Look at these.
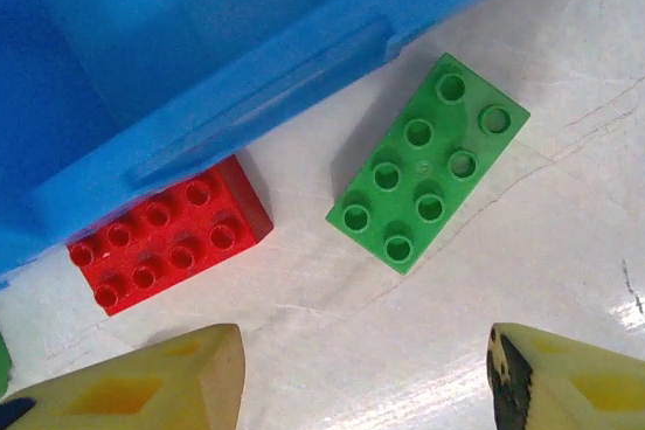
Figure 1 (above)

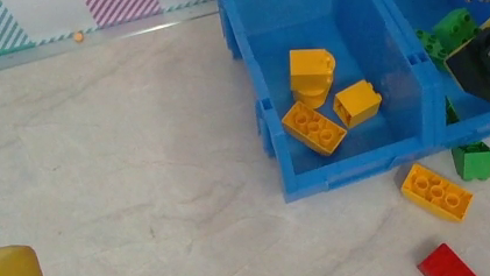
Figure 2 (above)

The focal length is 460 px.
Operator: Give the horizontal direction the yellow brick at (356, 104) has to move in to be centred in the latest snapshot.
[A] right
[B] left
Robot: [B]
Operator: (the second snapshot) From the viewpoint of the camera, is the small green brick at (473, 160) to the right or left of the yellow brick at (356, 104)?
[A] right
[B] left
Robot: [A]
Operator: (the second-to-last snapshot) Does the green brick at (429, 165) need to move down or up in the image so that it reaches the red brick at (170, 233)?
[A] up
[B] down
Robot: [B]
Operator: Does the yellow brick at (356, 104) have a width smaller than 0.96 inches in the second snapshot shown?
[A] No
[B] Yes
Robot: [A]
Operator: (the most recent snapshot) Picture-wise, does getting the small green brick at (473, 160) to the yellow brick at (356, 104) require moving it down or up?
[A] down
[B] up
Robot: [B]
